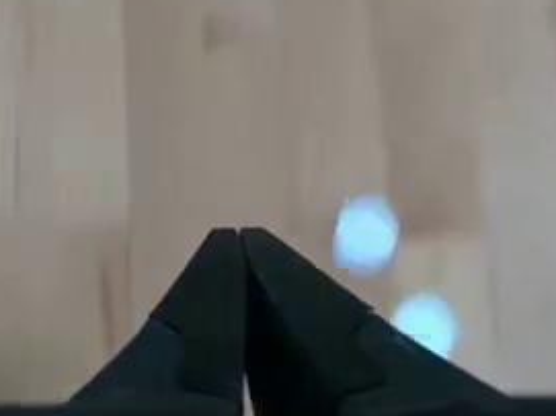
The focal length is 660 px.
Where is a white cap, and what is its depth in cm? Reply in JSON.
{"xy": [370, 224], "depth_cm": 34.0}
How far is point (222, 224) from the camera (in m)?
0.36
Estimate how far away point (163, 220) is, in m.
0.37
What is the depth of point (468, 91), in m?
0.34
